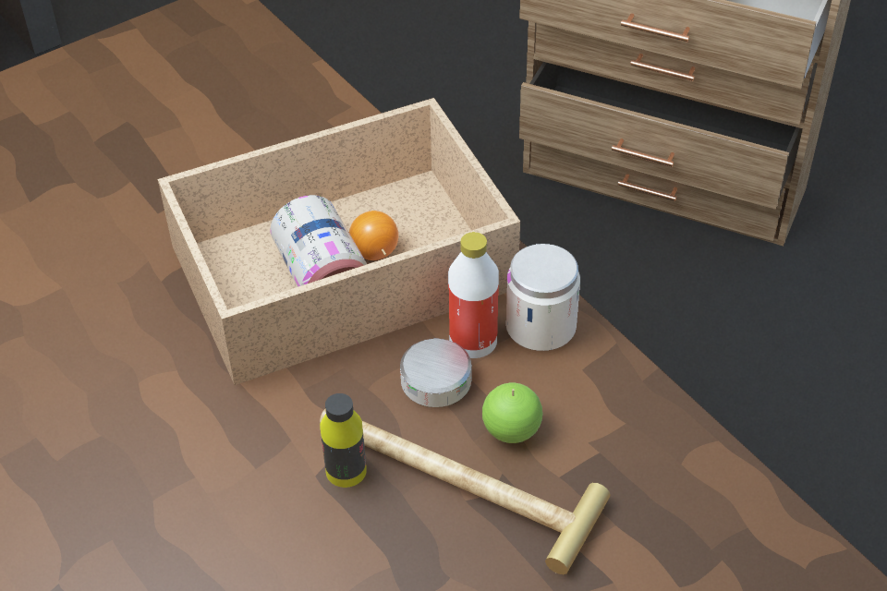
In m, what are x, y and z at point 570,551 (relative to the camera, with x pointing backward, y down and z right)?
(-1.502, 0.274, 0.136)

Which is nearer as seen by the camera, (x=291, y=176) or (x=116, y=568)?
(x=116, y=568)

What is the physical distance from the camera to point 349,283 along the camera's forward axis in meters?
1.657

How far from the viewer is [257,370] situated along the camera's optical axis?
5.560 feet

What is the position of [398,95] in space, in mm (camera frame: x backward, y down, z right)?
(-3323, -473, -106)

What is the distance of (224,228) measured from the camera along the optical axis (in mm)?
1861

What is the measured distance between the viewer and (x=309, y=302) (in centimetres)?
165.1

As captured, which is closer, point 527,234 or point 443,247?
point 443,247

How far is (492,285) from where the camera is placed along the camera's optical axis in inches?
64.47

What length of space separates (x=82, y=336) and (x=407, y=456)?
18.03 inches

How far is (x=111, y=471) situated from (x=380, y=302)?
37.2 centimetres

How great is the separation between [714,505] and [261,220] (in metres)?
0.711

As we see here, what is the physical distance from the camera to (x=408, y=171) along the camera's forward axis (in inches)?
76.02

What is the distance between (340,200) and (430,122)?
162mm

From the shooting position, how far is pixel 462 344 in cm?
170.6

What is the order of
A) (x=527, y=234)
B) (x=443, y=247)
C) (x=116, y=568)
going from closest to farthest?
(x=116, y=568) → (x=443, y=247) → (x=527, y=234)

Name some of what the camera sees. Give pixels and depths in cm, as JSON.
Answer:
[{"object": "jar", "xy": [542, 297], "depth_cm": 165.4}]

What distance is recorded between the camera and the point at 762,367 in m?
2.741
